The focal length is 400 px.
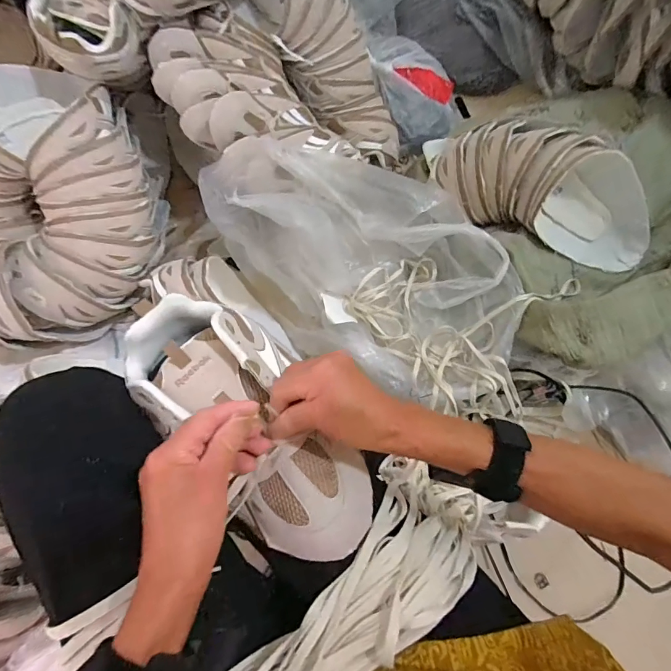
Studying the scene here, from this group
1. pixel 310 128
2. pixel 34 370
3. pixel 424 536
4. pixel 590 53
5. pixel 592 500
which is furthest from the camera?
pixel 590 53

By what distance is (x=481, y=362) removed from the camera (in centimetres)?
64.4

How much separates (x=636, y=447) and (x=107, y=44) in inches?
40.18

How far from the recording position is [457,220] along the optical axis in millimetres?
669

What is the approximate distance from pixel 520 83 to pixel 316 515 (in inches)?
38.90

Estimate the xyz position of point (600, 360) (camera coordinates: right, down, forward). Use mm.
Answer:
(394, 37, 591)

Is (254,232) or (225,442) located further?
(254,232)

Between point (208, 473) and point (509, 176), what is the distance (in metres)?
0.61

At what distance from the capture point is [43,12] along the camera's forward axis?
57.7cm

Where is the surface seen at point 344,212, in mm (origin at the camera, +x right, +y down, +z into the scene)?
(16, -205, 662)

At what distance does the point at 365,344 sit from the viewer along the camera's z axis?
2.057 feet

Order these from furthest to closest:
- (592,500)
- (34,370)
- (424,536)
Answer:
(34,370)
(424,536)
(592,500)

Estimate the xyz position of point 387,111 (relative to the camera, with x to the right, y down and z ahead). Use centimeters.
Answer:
(10.6, -45.1, 79.1)

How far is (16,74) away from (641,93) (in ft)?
3.58

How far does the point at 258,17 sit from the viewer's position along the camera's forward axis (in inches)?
28.27

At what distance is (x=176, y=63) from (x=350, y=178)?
311 mm

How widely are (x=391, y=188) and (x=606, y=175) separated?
0.36 meters

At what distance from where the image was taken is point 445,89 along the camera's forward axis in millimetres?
813

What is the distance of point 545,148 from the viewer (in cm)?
61.1

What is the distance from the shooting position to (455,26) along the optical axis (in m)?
0.85

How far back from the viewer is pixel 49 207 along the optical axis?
604 millimetres

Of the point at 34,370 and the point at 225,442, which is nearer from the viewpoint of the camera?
the point at 225,442

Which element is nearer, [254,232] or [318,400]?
[318,400]
